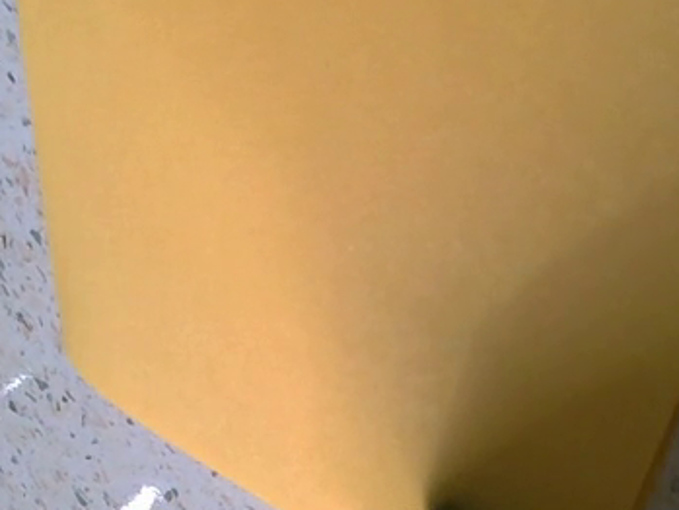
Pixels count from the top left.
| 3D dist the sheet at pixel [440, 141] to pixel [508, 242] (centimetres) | 1.1 |
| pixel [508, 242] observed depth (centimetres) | 7.0 |
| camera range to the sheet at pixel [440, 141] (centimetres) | 7.1 |
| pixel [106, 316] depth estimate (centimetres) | 12.3 |
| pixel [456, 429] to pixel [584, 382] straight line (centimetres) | 1.8 |
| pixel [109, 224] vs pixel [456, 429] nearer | pixel [456, 429] |
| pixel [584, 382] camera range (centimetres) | 7.0 |
